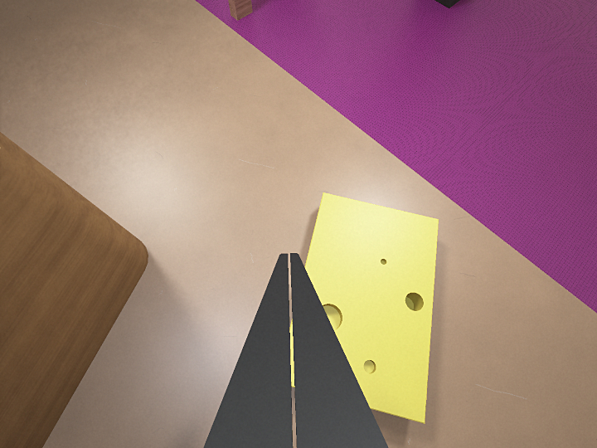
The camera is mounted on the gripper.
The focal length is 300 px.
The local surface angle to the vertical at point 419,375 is 90 degrees.
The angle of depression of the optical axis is 67 degrees.
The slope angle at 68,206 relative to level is 90 degrees.
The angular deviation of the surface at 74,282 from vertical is 0 degrees.
